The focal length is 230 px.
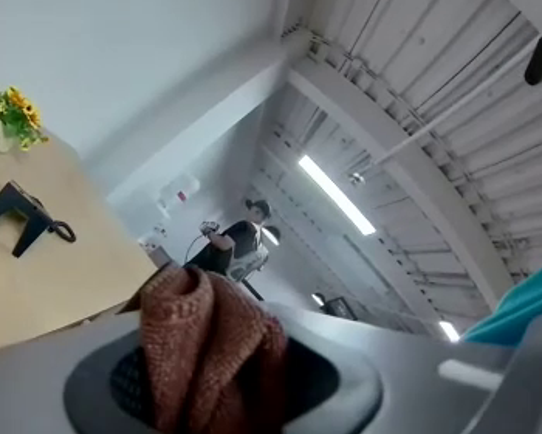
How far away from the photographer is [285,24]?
1609 mm

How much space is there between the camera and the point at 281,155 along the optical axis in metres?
4.345

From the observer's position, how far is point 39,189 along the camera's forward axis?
473 mm

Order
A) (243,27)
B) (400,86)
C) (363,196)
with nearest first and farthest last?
(243,27) < (400,86) < (363,196)

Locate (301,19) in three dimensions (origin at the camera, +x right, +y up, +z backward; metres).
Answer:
(0.375, 1.757, -1.739)

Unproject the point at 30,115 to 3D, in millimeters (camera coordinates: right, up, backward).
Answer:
(-616, 259, -366)

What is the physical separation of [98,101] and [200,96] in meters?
0.786

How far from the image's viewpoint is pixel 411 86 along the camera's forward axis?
171.7cm

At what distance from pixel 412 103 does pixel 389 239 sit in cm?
241.7

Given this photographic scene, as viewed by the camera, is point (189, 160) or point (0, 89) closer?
point (0, 89)

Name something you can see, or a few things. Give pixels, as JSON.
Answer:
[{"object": "reddish-brown cloth", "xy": [206, 354]}, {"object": "desk phone", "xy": [17, 214]}]

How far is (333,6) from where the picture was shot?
152.2 centimetres

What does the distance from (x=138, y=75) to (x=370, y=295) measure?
5.867m

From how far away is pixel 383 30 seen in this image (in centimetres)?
146.6

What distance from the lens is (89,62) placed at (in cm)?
73.3

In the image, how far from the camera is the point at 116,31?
72.5cm

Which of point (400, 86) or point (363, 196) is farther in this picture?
point (363, 196)

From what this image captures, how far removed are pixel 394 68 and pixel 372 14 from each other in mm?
471
